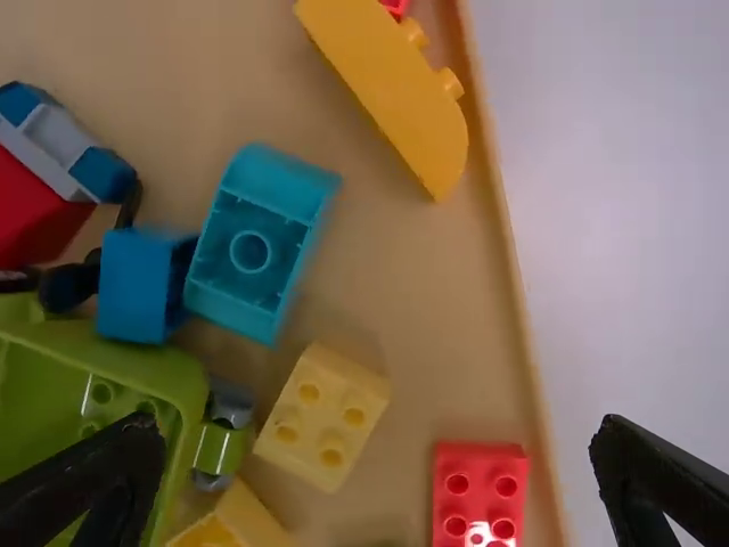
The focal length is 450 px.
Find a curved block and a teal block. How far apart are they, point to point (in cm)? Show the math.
Curved block: pixel (394, 84), depth ≈ 11.5 cm
Teal block: pixel (257, 234), depth ≈ 13.5 cm
Difference across the image ≈ 5.5 cm
Depth difference = 13.5 - 11.5 = 2.0 cm
Distance = √(difference across the image² + depth difference²) = √(5.5² + 2.0²) = 5.9 cm
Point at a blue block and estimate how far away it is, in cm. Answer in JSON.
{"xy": [140, 284], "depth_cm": 13.0}
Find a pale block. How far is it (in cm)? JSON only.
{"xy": [322, 418], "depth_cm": 14.5}
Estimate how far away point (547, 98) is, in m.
0.143
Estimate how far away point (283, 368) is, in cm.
16.5
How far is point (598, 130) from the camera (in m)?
0.143
